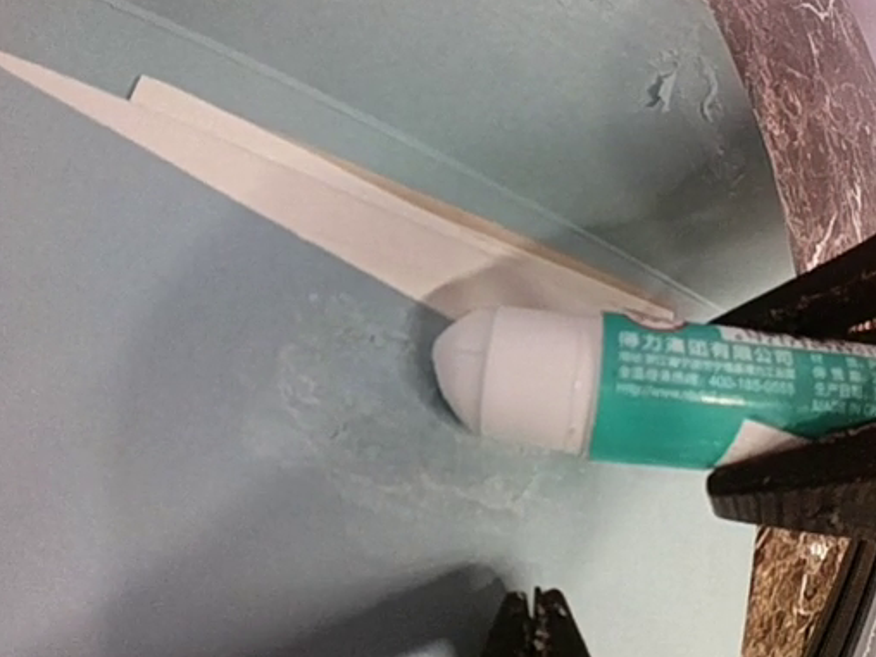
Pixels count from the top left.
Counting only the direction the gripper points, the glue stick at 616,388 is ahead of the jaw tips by 0.5cm.
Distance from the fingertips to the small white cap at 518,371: 4.6cm.
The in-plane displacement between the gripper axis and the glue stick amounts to 1.1cm to the right and 4.4cm up.
